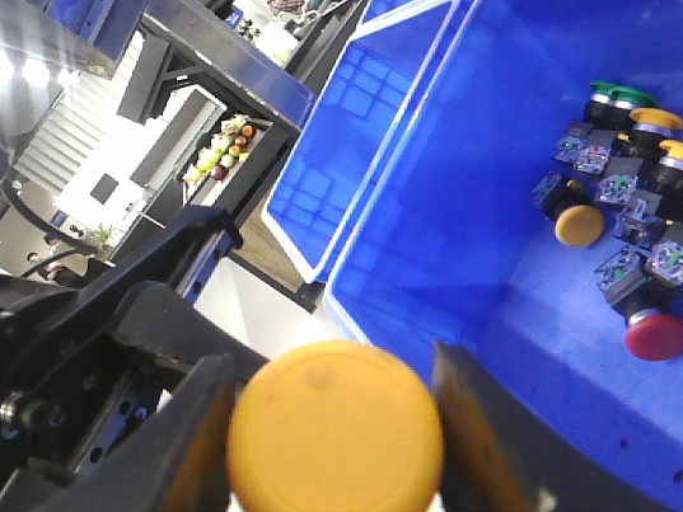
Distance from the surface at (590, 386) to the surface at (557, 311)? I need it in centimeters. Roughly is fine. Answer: about 8cm
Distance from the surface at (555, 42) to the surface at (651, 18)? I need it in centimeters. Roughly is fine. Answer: about 10cm
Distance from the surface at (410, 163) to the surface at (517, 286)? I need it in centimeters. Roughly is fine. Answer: about 15cm
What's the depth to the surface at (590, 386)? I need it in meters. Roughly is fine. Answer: about 0.47m
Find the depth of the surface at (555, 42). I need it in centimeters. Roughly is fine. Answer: about 55cm
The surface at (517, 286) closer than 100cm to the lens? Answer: yes
